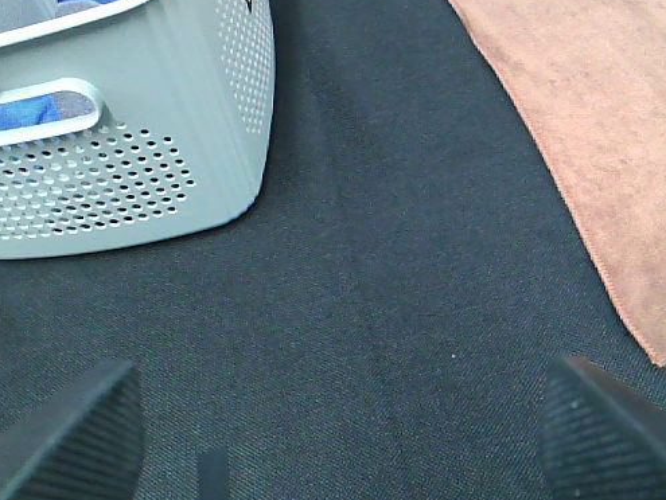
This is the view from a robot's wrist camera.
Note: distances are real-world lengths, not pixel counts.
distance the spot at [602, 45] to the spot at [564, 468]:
0.493 metres
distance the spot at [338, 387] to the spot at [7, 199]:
0.245 metres
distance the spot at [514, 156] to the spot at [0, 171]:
0.339 metres
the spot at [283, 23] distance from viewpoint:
0.628 metres
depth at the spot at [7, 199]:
0.432 metres
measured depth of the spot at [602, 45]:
0.527 metres
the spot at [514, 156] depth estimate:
0.473 metres
